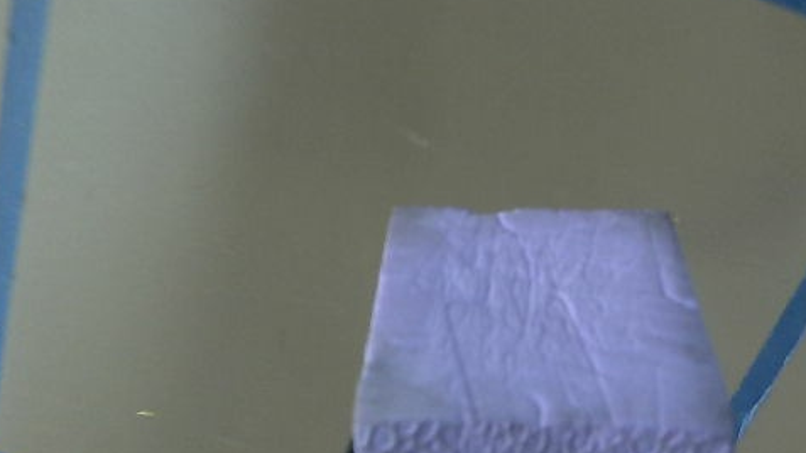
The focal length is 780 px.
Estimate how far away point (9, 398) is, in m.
0.26
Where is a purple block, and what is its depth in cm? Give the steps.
Position in the image: (546, 418)
Edge pixels: (359, 388), (724, 388)
Size in pixels = 724 - 359 = 365 px
Physical size ≈ 5.7 cm
Depth = focal length * physical size / size in pixels = 780 * 5.7 / 365 = 12.2 cm
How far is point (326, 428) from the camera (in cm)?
26.6
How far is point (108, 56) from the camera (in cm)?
21.8
